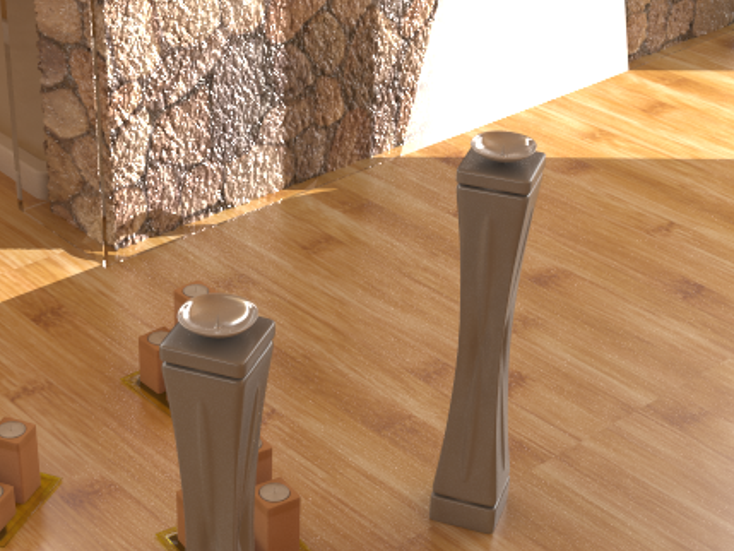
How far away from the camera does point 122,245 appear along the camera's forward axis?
2293 millimetres

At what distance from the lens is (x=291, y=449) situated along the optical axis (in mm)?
1911

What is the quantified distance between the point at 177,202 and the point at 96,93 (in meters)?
0.26

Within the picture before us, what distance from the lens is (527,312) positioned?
2225mm

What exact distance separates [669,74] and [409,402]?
1277 mm

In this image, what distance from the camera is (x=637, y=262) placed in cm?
237

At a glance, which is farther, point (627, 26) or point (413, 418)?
point (627, 26)

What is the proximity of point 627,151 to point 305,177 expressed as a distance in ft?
1.95

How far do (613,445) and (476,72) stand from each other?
0.97m

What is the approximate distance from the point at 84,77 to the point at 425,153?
732 millimetres

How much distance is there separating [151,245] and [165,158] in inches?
5.7

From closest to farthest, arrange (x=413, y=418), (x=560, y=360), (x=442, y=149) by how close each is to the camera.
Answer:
(x=413, y=418)
(x=560, y=360)
(x=442, y=149)

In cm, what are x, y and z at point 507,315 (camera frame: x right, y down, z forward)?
(15, 4, 168)

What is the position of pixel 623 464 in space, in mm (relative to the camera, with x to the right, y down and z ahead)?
(317, 235, 1916)

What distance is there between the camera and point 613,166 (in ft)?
8.73

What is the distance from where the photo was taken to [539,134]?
2766 millimetres

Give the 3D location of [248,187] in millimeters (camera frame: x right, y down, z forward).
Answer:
(-190, -142, 2435)

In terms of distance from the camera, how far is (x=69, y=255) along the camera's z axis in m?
2.32

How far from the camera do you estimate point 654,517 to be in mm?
1828

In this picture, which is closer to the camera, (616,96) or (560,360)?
(560,360)

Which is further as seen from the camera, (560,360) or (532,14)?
(532,14)

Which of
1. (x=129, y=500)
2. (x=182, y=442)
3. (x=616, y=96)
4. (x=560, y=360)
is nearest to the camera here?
(x=182, y=442)

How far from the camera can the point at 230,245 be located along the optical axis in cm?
236
